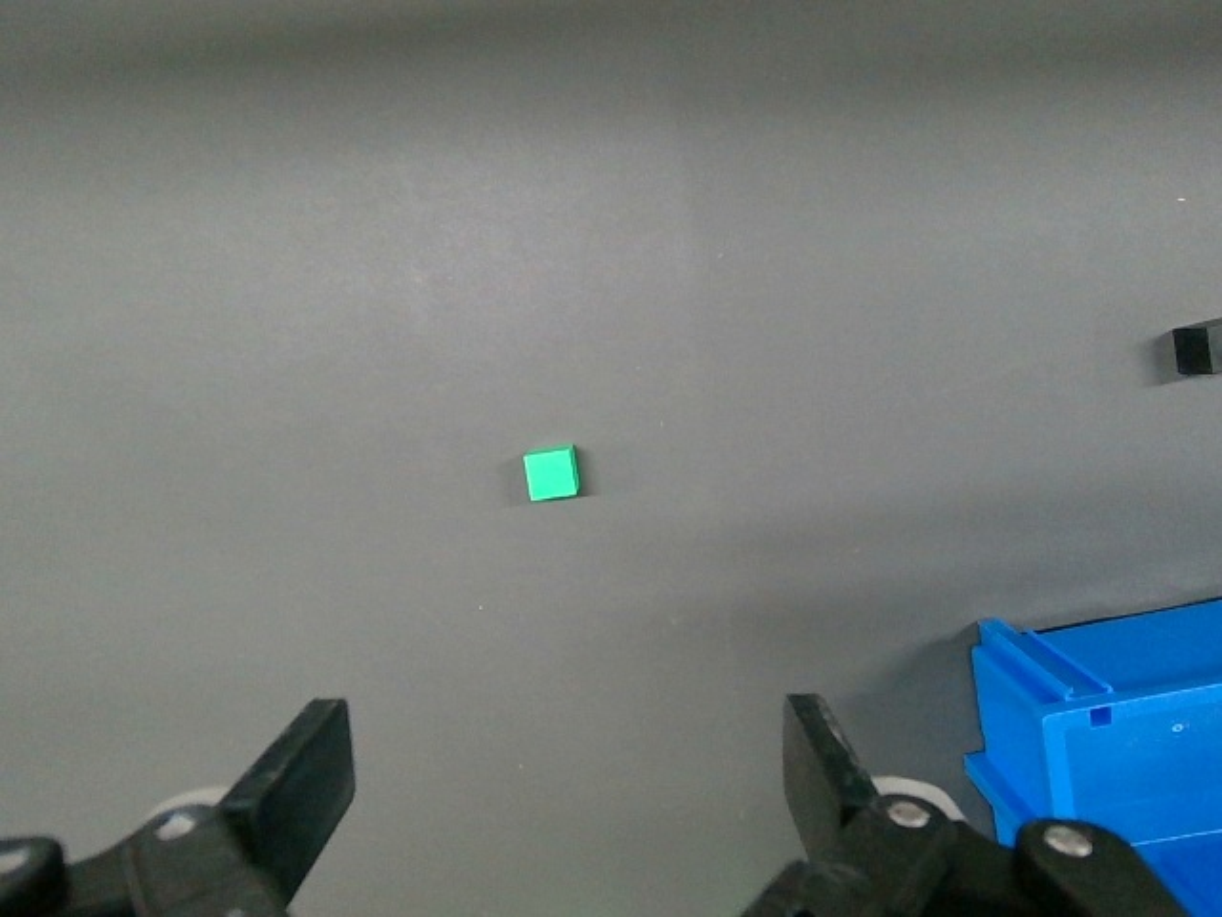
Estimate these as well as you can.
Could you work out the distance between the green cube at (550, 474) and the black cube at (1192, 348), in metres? 0.50 m.
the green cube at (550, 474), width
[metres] 0.04 m.
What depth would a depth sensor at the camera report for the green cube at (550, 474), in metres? 0.57 m.
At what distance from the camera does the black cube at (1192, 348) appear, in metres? 0.56 m.
